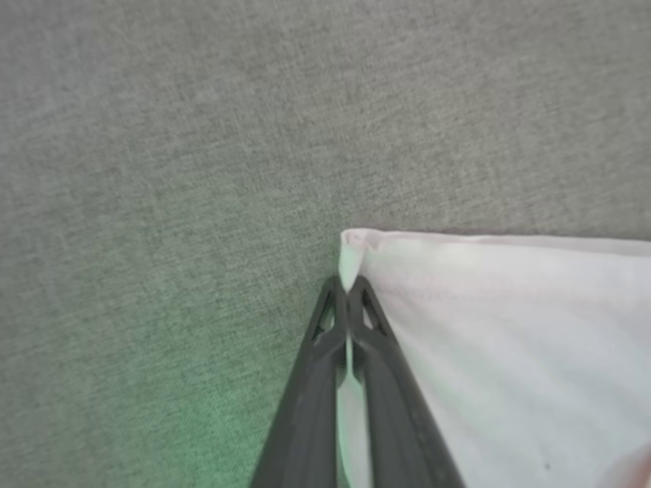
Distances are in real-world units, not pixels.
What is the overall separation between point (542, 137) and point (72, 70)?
15.1 centimetres

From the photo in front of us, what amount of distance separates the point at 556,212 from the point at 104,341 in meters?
0.153

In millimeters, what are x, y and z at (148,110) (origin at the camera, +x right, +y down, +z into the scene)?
(-53, -40, 102)

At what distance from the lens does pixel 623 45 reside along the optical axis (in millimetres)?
104

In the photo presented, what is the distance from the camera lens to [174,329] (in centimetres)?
10.8

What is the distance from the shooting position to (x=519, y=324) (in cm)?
10.3

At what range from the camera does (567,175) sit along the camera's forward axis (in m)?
0.107

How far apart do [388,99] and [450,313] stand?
70 millimetres

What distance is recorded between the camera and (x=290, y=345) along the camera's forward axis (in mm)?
107

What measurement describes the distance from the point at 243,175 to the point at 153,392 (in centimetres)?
7.4

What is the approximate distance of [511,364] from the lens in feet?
0.339

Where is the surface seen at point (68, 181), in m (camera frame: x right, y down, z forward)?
(-0.078, -0.019, 0.104)

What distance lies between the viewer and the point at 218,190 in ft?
0.343

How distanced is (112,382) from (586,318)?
0.503ft

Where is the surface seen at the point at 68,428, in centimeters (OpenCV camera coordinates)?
(-8.2, 5.9, 11.1)

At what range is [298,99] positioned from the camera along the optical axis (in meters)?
0.103

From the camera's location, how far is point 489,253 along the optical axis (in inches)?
4.00

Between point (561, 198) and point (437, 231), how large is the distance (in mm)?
46
